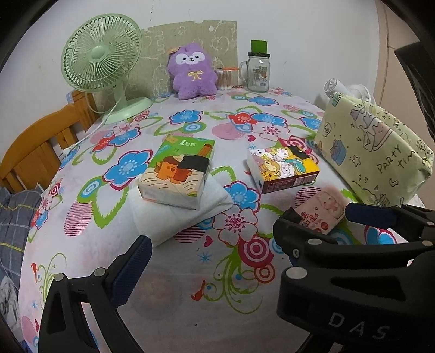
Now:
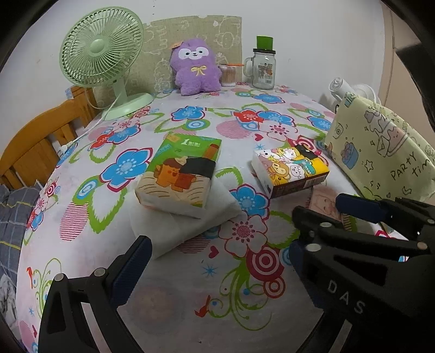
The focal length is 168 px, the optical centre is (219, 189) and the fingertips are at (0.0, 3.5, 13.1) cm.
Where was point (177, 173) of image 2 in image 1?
[175, 168]
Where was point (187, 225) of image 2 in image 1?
[183, 216]
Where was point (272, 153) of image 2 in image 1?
[265, 152]
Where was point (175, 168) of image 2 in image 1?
[173, 165]
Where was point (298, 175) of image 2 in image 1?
[288, 172]
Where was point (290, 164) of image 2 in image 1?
[282, 162]
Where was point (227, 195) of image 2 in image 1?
[220, 189]
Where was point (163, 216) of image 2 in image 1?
[162, 208]
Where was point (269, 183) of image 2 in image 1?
[261, 179]
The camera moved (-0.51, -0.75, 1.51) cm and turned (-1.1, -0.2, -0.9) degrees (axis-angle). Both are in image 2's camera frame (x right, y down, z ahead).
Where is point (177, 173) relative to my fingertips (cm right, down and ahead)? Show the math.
Match in image 1: (175, 168)
Lens distortion: small
Corrected for the turn = (175, 168) rotated by (1.1, 0.2, 0.9) degrees = (176, 164)
Disparity in y = 164 - 173 = -9 px, too small to triangulate
Estimated depth: about 11.9 cm
Right of the camera = (x - centre x) * depth / focal length = (177 - 219) * 11.9 / 168 = -3.0 cm
Down from the camera = (y - centre y) * depth / focal length = (173 - 189) * 11.9 / 168 = -1.1 cm
Offset = (right, down, depth) - fingertips = (-3.0, -1.1, 11.9) - (0.0, 3.5, 13.1) = (-3.0, -4.6, -1.2) cm
Between the fingers? no
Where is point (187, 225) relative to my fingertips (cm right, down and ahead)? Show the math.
Match in image 1: (183, 216)
Lens distortion: small
Corrected for the turn = (183, 216) rotated by (1.1, 0.2, 0.9) degrees = (183, 212)
Disparity in y = 212 - 225 = -13 px
Pixels from centre = 212 - 189 = 23 px
Depth = (focal length * move down - pixels from centre * move ahead) / disparity = (168 * (-0.75) - 23 * 1.51) / (-13) = (-126 - 34.73) / (-13) = -160.73 / (-13) = 12.4 cm
Right of the camera = (x - centre x) * depth / focal length = (187 - 219) * 12.4 / 168 = -2.4 cm
Down from the camera = (y - centre y) * depth / focal length = (225 - 189) * 12.4 / 168 = 2.7 cm
Offset = (right, down, depth) - fingertips = (-2.4, 2.7, 12.4) - (0.0, 3.5, 13.1) = (-2.4, -0.8, -0.7) cm
Between the fingers? maybe
